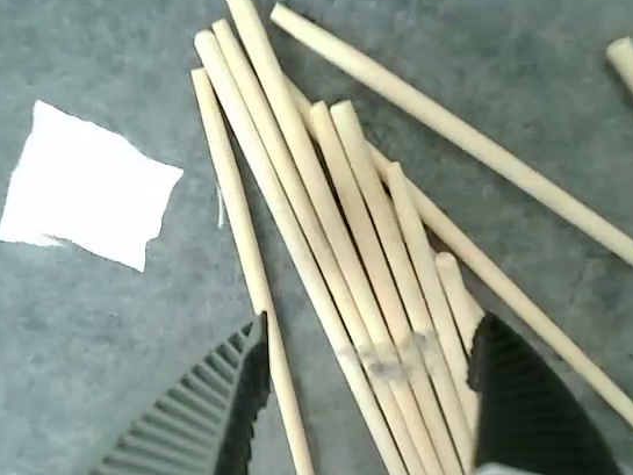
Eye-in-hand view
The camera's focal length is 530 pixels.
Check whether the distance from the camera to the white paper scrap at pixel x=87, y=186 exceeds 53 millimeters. yes
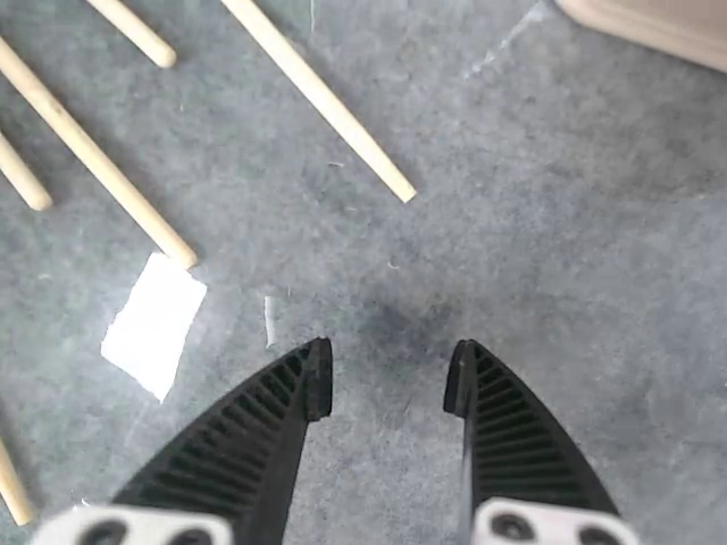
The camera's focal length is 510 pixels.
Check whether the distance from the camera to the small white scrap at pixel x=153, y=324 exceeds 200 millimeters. no
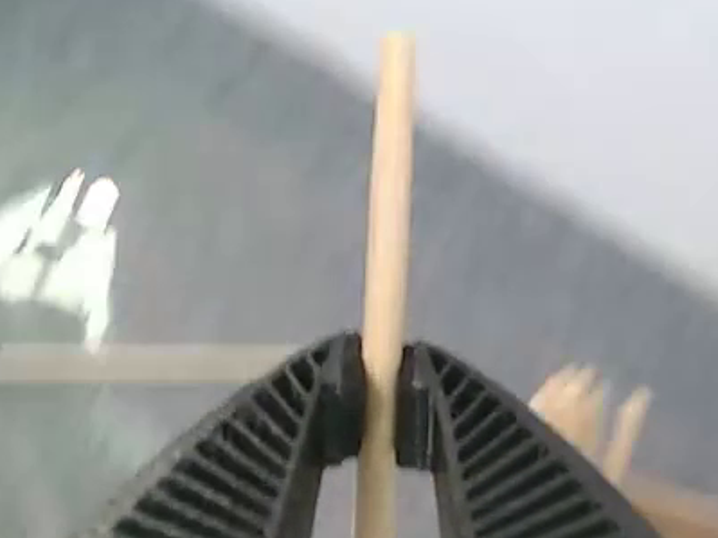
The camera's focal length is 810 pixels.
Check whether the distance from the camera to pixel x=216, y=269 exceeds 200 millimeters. yes
